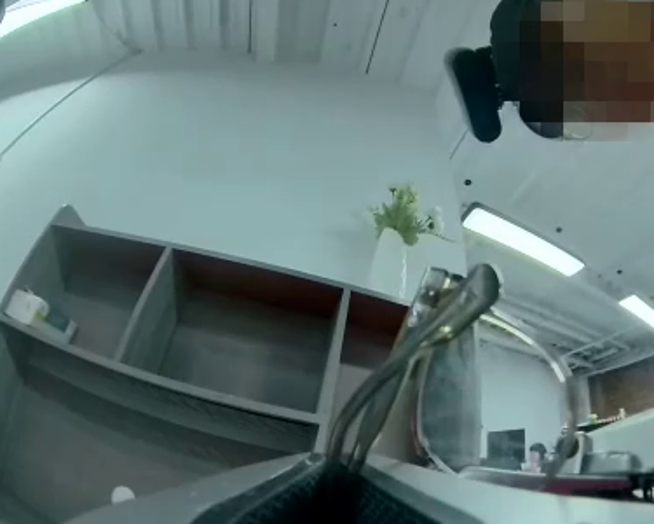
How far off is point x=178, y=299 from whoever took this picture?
18.2 inches or so.
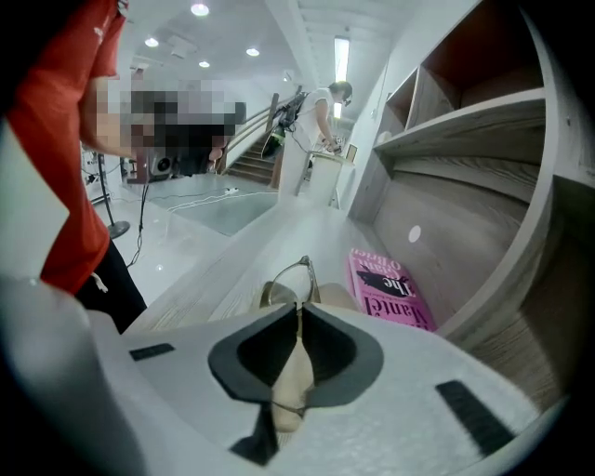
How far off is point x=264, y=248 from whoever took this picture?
12.6 inches or so.
